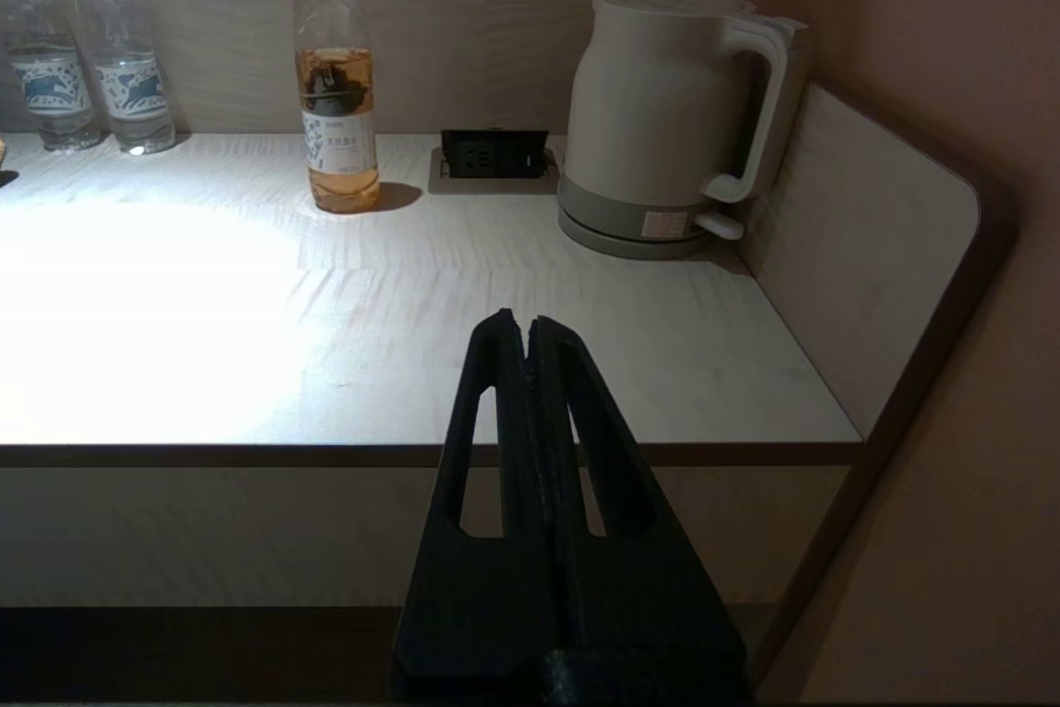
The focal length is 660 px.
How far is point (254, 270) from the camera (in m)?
0.530
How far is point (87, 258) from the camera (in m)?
0.541
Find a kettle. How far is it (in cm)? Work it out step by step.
Pixel: (662, 82)
Edges: (570, 111), (785, 143)
Size in the image = √((785 - 570)² + (143 - 111)²) = 217 px
True size ≈ 16.8 cm
Distance from the camera = focal length × true size / size in the image = 660 × 16.8 / 217 = 51.1 cm
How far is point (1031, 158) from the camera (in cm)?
30.1
